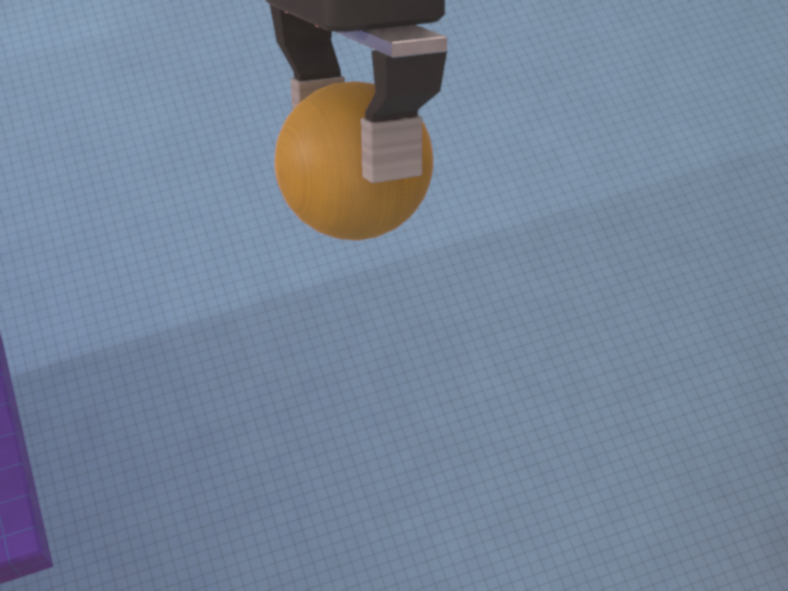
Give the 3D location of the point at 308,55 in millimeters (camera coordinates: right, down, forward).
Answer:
(-39, -109, 580)

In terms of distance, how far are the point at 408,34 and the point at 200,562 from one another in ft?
3.20

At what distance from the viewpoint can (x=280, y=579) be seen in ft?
4.42

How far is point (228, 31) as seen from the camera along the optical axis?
1.70 metres

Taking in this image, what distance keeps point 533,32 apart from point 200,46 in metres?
0.44

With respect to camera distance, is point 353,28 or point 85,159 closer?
point 353,28

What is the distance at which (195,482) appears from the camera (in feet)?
4.59

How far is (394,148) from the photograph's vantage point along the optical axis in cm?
51.4

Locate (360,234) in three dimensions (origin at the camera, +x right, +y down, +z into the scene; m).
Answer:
(-0.015, -0.026, 0.548)

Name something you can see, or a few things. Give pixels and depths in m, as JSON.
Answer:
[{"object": "ball", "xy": [336, 167], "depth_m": 0.525}]

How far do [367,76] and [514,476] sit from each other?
57.7 centimetres

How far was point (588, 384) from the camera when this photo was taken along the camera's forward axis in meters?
1.46

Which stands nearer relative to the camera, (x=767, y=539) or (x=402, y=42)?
(x=402, y=42)

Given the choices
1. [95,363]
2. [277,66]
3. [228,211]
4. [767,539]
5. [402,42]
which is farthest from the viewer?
[277,66]

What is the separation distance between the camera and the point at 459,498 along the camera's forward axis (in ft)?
4.57

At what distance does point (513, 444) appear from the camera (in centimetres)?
142.2

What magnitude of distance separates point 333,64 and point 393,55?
0.11 meters

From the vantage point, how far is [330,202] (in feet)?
1.75
